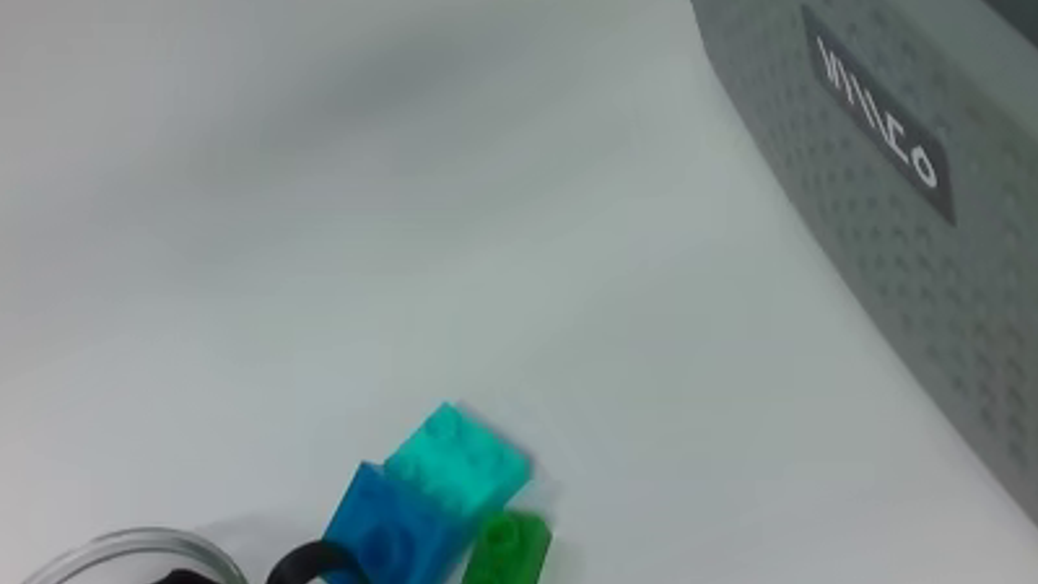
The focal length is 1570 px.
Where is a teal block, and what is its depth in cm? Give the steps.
Position in the image: (452, 455)
Edge pixels: (412, 434), (508, 501)
Span in the image = sqrt((508 - 412)**2 + (501 - 434)**2) = 117 px
Actual span ~ 3.2 cm
Distance = focal length * actual span / span in the image = 1570 * 3.2 / 117 = 42.9 cm
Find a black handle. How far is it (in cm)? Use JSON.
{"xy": [320, 559], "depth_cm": 37.1}
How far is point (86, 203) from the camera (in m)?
0.531
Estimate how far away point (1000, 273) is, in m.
0.292
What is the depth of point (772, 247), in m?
0.430
